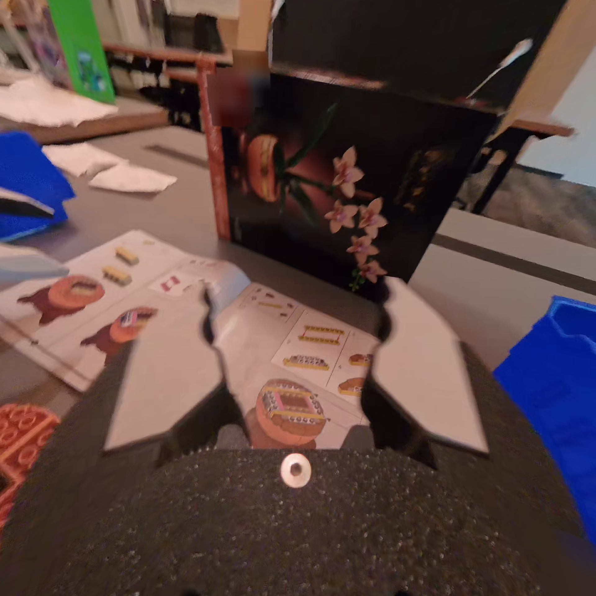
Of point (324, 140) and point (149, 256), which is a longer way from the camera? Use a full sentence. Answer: Of the two, point (324, 140) and point (149, 256), the farther is point (149, 256).
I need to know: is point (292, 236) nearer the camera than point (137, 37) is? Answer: Yes.
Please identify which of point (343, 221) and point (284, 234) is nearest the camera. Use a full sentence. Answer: For point (343, 221) versus point (284, 234), closer to the camera is point (343, 221).
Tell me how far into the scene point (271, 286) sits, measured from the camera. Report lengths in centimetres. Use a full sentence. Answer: The image puts point (271, 286) at a depth of 30.2 cm.
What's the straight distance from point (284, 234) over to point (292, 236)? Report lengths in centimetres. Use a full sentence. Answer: Measured point to point, point (284, 234) and point (292, 236) are 1.1 cm apart.
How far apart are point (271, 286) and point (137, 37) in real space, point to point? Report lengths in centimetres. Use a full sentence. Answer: The actual distance between point (271, 286) and point (137, 37) is close to 660.1 cm.
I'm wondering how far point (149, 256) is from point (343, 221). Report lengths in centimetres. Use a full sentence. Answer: The distance separating point (343, 221) and point (149, 256) is roughly 24.2 cm.
